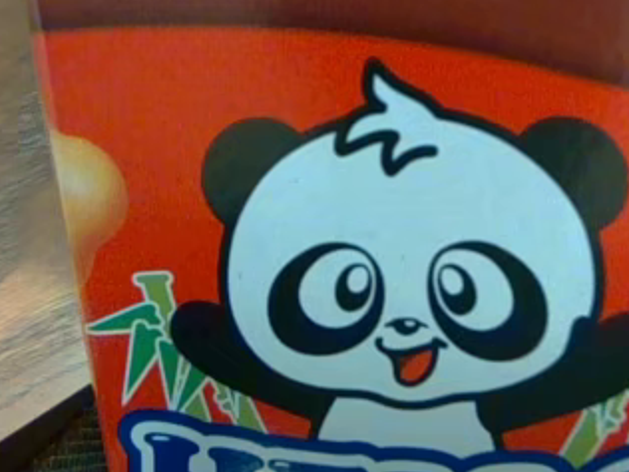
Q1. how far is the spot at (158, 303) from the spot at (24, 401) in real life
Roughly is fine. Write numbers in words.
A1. seventy-one millimetres

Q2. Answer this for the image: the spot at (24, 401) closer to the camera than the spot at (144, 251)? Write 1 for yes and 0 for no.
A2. 0

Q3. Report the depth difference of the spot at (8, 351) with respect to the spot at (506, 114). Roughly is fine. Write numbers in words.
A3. sixty-five millimetres

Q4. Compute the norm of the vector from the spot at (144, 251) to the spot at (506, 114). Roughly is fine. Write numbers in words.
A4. thirty-one millimetres

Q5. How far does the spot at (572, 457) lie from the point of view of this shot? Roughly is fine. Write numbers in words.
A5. fifty-four millimetres

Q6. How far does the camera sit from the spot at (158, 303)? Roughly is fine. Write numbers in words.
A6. fifty-six millimetres

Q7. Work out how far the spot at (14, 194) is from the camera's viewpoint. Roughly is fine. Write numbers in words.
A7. ninety-eight millimetres

